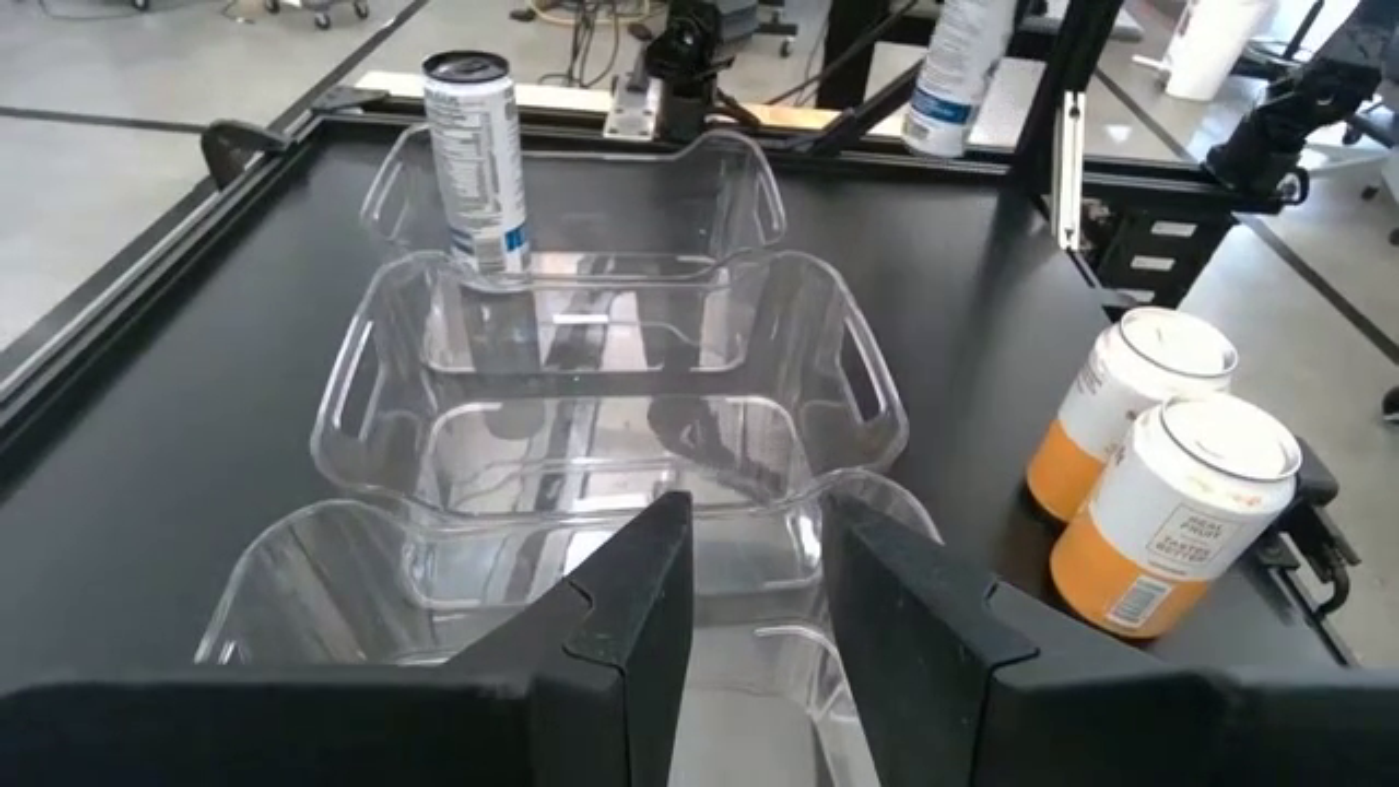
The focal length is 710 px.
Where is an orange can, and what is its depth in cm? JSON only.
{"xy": [1164, 357], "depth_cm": 33.7}
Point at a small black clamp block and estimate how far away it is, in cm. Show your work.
Pixel: (230, 141)
Edges: (205, 163), (263, 127)
Span in the image = √((263 - 205)² + (163 - 127)²) = 68 px
Physical span ≈ 6.4 cm
Distance = focal length × physical span / span in the image = 710 × 6.4 / 68 = 66.8 cm
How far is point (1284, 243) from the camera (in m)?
2.52
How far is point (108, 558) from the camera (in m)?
0.36
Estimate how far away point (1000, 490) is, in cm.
43.4
